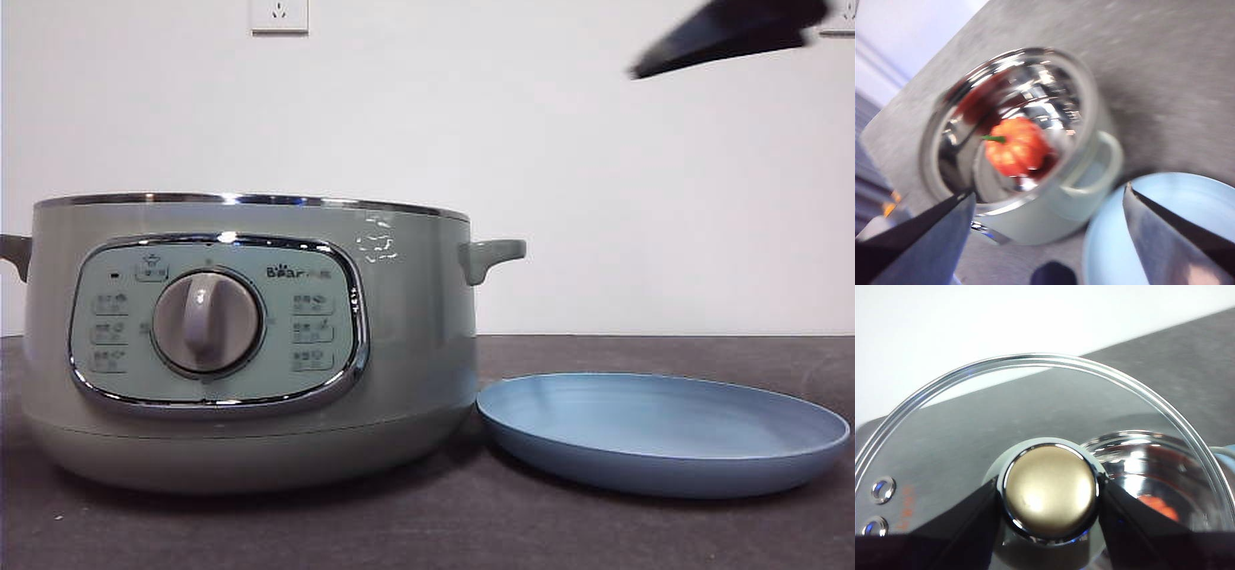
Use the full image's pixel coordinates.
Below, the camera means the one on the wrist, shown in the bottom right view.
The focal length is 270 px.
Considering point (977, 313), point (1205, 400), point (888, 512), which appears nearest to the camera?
point (888, 512)

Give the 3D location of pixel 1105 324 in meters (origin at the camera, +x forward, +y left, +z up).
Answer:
(0.832, -0.172, 0.319)

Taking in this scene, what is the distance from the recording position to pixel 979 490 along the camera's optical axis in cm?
11.2

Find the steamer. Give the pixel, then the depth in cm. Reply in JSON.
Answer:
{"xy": [1151, 464], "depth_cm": 39.4}

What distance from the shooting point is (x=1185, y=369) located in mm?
745

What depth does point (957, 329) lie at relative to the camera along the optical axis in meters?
0.701

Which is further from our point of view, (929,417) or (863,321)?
(929,417)

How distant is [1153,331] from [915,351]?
28.92 inches

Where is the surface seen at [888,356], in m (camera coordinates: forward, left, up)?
(0.688, 0.410, 0.181)

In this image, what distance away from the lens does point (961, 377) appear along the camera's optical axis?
0.185m

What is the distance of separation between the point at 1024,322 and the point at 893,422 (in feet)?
2.122

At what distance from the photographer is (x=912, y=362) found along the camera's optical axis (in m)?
0.716

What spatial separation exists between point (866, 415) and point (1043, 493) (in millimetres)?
841

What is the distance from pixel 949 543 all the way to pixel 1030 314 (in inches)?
29.40

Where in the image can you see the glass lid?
(973, 422)

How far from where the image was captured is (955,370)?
183 millimetres

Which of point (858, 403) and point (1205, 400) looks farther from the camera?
point (858, 403)

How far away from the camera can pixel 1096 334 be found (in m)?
0.844

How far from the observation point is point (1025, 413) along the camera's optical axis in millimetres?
711
